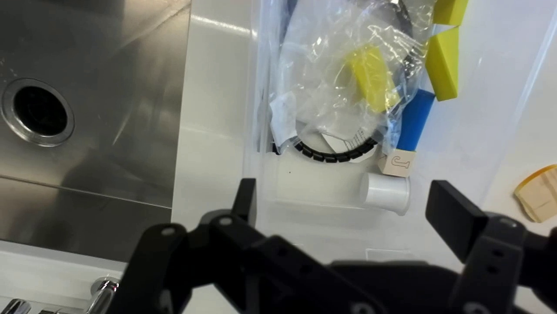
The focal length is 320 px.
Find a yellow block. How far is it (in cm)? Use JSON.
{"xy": [370, 78], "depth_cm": 30.1}
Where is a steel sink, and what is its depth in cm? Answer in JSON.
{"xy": [126, 65], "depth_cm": 50.6}
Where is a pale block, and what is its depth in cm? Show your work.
Pixel: (402, 163)
Edges: (378, 159), (411, 164)
Apparent size = sqrt((411 - 378)^2 + (164 - 159)^2) = 33 px
Actual size ≈ 3.4 cm
Distance = focal length * actual size / apparent size = 320 * 3.4 / 33 = 33.0 cm
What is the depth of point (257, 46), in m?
0.301
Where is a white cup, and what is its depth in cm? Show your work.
Pixel: (386, 192)
Edges: (382, 209), (387, 176)
Apparent size = sqrt((387 - 382)^2 + (209 - 176)^2) = 33 px
Actual size ≈ 3.7 cm
Distance = focal length * actual size / apparent size = 320 * 3.7 / 33 = 35.9 cm
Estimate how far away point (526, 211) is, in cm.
39.5
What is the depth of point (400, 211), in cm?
35.0
